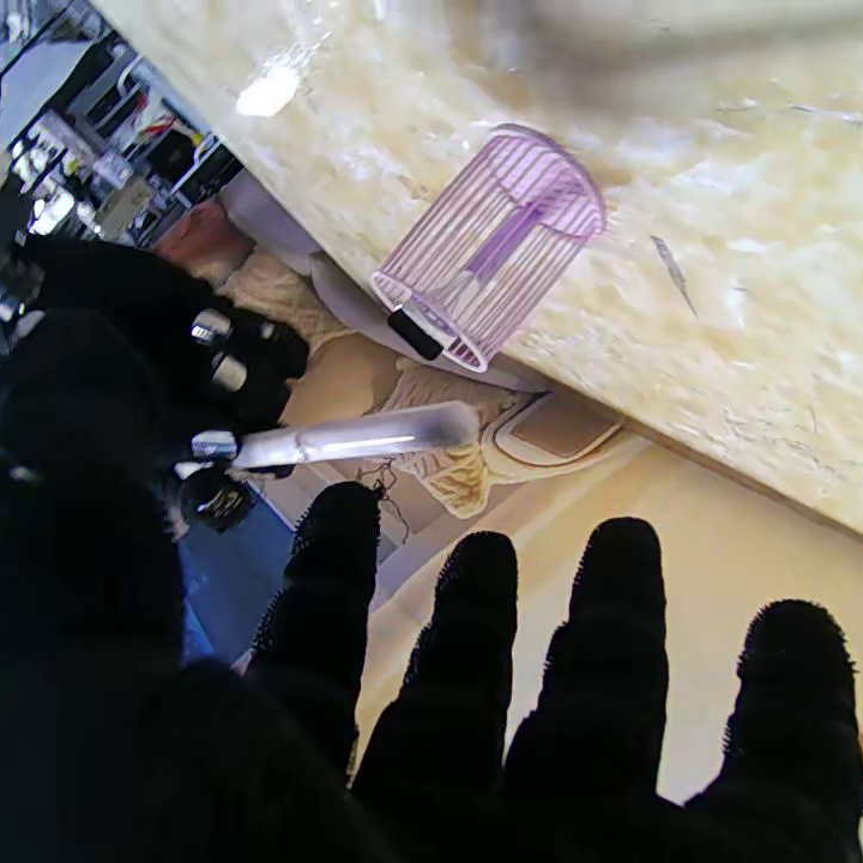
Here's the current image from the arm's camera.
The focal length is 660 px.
### The holder seen at (x=493, y=247): how wide?
A) 4 centimetres B) 8 centimetres C) 15 centimetres
B)

### What's the overall length of the holder seen at (x=493, y=247)?
A) 21 centimetres B) 12 centimetres C) 7 centimetres D) 39 centimetres
B)

### How far does the camera sit from the holder seen at (x=493, y=247)?
A) 74 centimetres B) 34 centimetres
B)

